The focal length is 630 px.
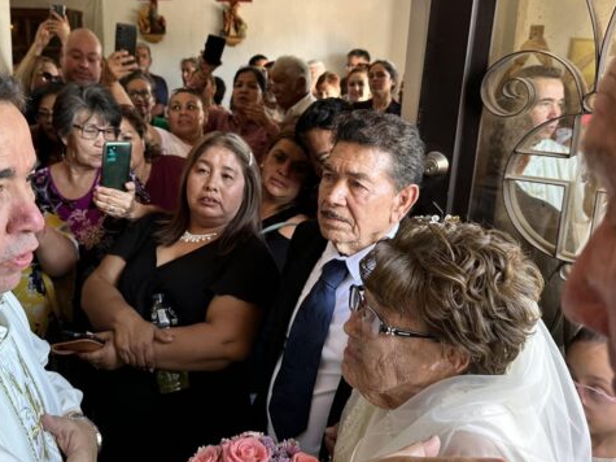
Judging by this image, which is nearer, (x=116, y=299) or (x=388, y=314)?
(x=388, y=314)

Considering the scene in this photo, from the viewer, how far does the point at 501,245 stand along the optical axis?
1475 mm

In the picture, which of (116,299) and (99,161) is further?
(99,161)

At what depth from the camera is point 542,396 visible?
146 cm

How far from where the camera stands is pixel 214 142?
272 cm

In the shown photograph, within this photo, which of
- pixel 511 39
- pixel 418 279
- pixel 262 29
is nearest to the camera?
pixel 418 279

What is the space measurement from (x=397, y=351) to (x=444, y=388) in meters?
0.14

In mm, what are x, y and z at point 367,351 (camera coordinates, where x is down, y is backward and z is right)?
(288, -1547, 141)

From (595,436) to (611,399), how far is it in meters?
0.12

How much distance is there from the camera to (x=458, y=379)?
4.77ft

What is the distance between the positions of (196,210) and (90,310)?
0.60m

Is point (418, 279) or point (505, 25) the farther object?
point (505, 25)

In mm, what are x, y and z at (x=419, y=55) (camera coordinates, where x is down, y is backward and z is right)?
(-607, -2220, 382)

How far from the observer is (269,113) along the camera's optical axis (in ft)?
16.6

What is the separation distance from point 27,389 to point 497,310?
1.15 metres

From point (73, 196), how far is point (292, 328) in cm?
146

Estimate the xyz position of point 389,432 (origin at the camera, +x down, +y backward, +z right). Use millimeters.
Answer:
(460, -1476, 184)

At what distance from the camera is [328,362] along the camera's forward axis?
2.12 metres

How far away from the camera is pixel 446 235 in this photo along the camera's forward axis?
4.90 ft

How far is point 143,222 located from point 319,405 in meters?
1.16

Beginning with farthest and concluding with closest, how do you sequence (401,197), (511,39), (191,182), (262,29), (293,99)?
(262,29), (293,99), (191,182), (401,197), (511,39)

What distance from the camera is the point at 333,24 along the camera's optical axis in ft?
35.6

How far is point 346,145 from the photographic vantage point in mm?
2226
